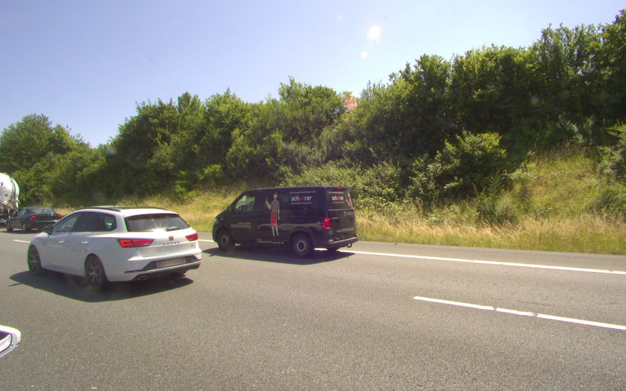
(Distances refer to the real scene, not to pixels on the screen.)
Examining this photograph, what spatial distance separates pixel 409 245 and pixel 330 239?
4178mm

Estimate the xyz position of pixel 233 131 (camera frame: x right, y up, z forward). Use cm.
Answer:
(-820, 627, 3502)

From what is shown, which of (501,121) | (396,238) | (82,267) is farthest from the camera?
(501,121)

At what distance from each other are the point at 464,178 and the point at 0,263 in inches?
720

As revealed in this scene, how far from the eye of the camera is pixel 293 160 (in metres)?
27.7

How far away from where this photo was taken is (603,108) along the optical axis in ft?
58.6

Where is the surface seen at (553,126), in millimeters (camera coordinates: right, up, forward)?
(13457, 3704, 18708)

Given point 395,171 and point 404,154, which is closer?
point 395,171

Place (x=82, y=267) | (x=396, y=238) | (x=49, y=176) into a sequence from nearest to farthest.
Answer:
(x=82, y=267), (x=396, y=238), (x=49, y=176)

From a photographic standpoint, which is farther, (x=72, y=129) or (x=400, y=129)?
(x=72, y=129)

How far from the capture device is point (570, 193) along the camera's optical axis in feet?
48.6

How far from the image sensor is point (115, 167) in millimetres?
38592

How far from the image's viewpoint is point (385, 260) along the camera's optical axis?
29.0 ft

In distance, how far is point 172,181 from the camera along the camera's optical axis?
106ft

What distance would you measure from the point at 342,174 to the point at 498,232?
10317 mm

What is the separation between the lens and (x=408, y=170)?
19.0 meters

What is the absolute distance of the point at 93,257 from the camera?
19.9 feet

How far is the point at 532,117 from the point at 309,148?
15034 millimetres

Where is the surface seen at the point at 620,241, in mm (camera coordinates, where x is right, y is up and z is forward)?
(9224, -1343, 9935)

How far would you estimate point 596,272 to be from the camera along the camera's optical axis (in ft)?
23.0

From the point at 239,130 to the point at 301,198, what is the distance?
23971 millimetres

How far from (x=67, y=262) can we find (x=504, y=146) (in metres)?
21.2

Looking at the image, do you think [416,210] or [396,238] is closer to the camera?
[396,238]
